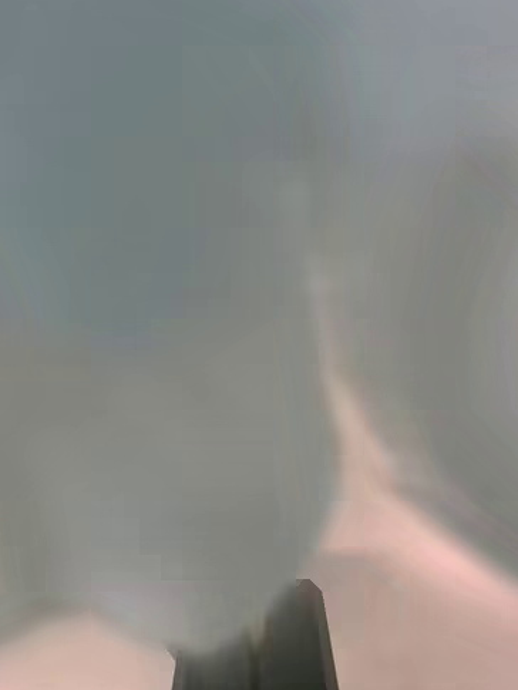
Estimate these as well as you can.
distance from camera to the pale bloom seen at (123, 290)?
Roughly 109 mm.
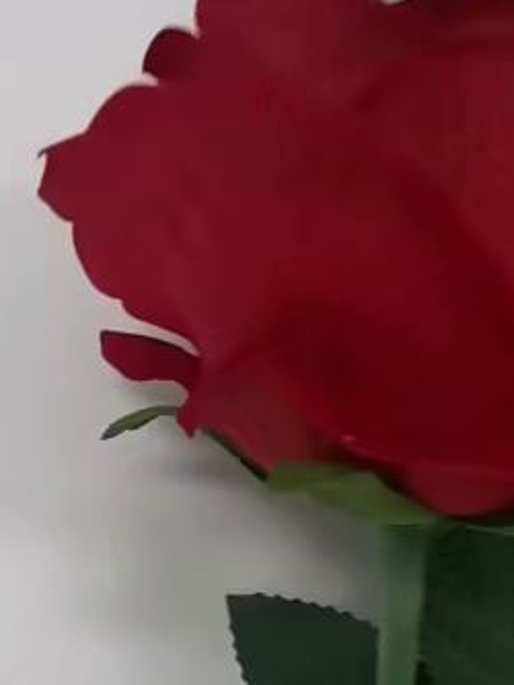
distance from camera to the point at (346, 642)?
Roughly 140 mm.
